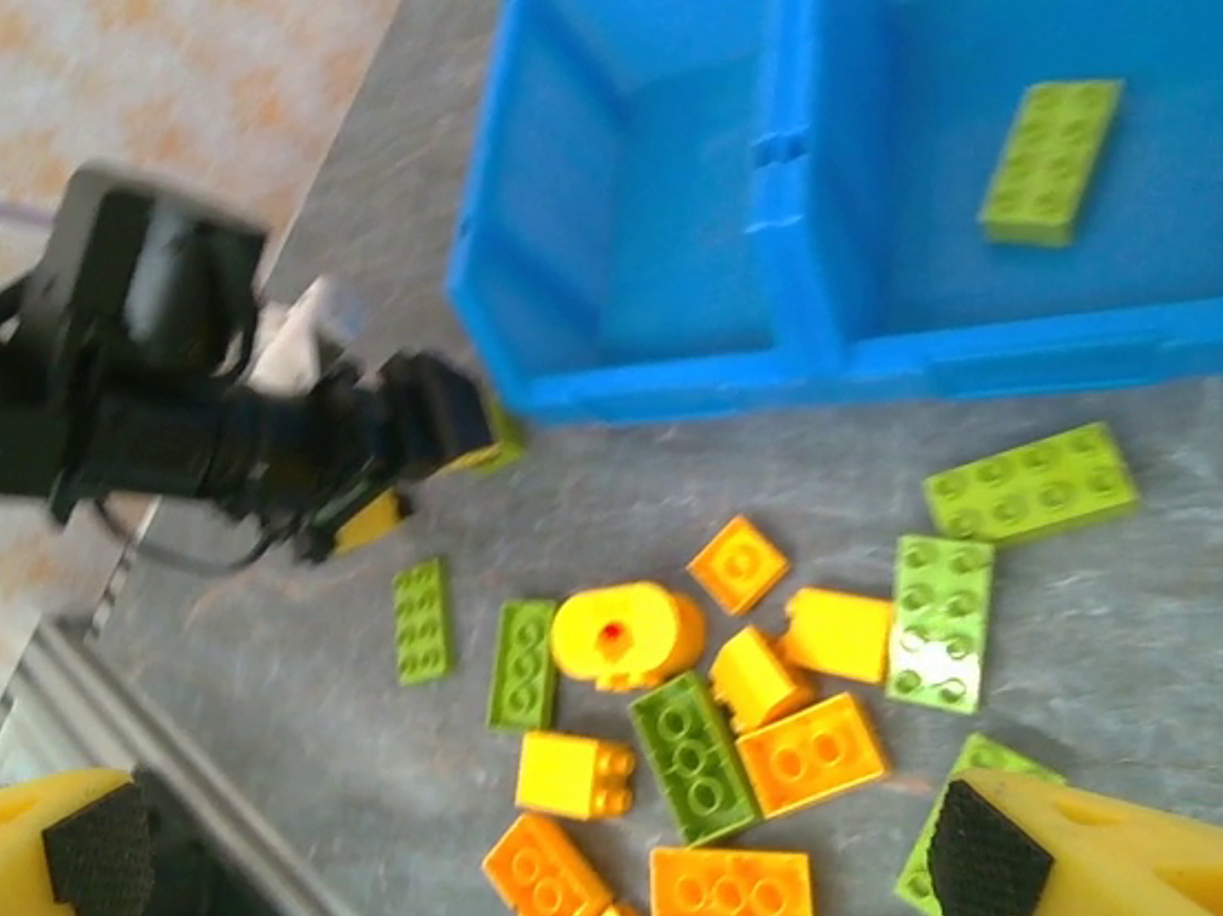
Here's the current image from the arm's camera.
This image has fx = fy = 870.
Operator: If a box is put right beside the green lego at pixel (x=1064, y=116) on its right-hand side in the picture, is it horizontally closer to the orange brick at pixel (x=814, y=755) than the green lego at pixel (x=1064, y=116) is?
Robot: No.
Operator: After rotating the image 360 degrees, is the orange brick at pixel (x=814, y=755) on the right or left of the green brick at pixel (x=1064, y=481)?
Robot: Left.
